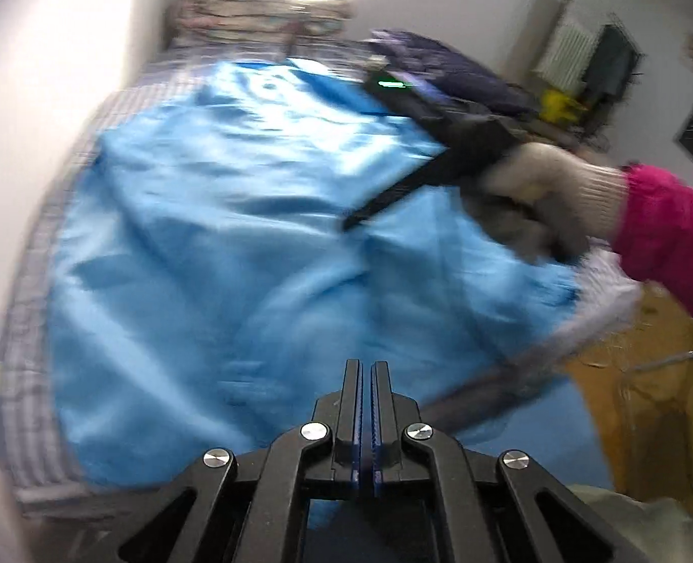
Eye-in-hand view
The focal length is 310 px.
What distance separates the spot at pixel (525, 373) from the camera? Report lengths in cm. About 29.1 centimetres from the camera.
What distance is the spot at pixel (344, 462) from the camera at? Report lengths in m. Approximately 0.070 metres.
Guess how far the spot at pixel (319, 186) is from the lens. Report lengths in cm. Around 37.6 centimetres.
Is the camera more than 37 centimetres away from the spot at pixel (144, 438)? nope
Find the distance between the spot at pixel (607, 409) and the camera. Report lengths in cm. 68.6 centimetres from the camera.
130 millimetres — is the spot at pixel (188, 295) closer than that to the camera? nope
